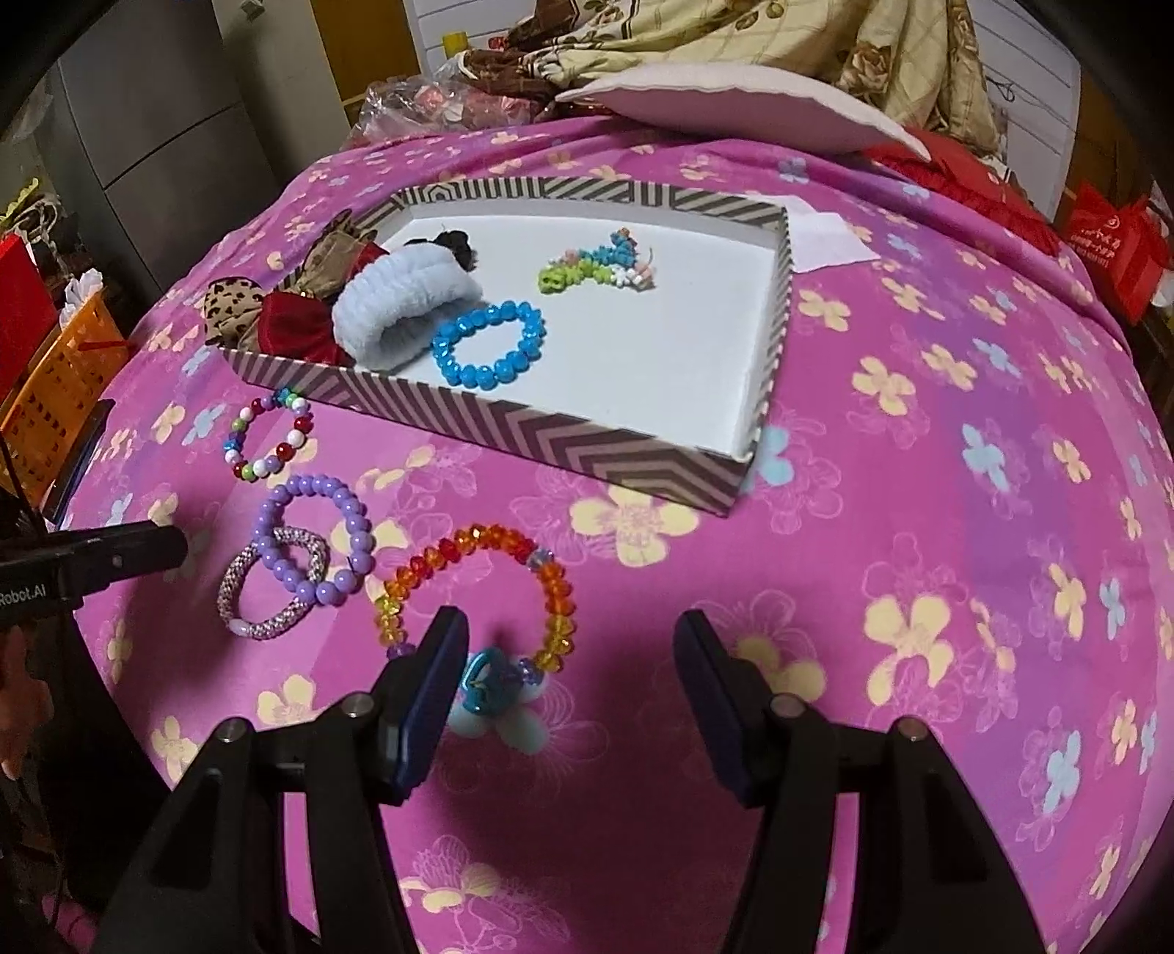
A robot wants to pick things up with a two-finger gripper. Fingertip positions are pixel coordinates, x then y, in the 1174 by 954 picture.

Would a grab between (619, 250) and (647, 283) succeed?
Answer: No

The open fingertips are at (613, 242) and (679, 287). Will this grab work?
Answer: Yes

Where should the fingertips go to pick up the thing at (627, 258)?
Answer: [[574, 247], [657, 303]]

